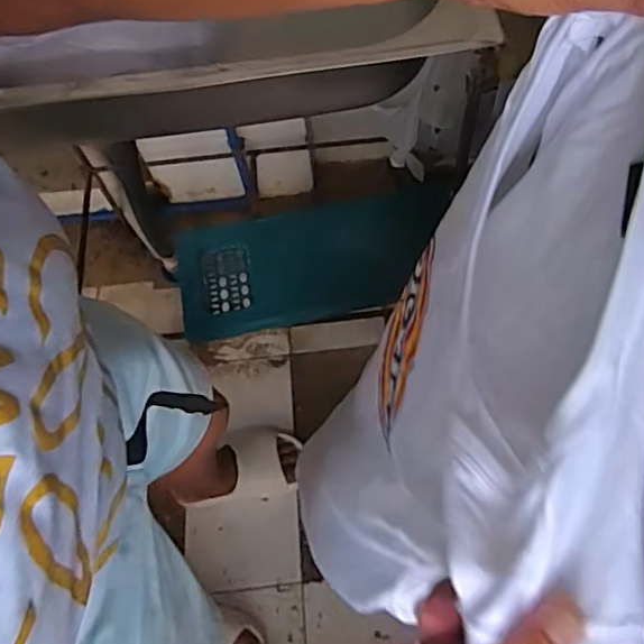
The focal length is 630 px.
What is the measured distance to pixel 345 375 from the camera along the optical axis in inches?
49.54

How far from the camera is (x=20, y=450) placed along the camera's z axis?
0.233 meters

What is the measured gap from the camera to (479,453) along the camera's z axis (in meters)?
0.303

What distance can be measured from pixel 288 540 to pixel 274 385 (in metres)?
0.276

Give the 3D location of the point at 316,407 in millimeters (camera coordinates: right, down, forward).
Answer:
(-2, 144, 1255)

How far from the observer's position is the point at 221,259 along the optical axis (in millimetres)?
1077

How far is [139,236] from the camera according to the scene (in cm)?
141.4

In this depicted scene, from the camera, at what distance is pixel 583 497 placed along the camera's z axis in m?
0.270

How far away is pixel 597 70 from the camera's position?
35.5 centimetres

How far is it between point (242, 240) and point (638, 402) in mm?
874

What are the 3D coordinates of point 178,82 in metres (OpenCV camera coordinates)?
(-0.118, -0.206, 0.508)

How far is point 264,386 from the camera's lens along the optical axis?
1289 millimetres

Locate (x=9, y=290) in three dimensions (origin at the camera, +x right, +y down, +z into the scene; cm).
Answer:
(-11.2, -1.5, 23.8)

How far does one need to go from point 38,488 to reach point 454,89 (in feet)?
2.354

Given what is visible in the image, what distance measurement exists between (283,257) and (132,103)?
551 millimetres

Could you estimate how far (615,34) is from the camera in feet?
1.101

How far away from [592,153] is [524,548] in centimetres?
22.3
